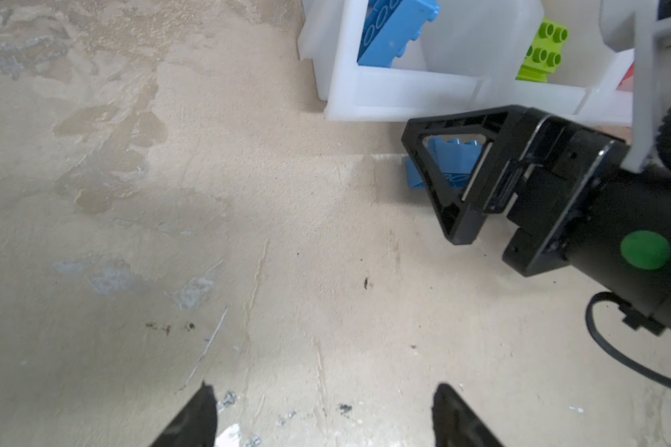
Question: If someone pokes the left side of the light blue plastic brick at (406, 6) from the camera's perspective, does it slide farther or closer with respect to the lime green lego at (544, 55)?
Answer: Closer.

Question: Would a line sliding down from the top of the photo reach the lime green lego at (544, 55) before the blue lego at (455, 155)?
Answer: Yes.

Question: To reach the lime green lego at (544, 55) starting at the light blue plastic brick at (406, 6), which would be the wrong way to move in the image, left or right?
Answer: Left.

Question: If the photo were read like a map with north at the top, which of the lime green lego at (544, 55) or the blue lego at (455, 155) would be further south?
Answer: The blue lego.

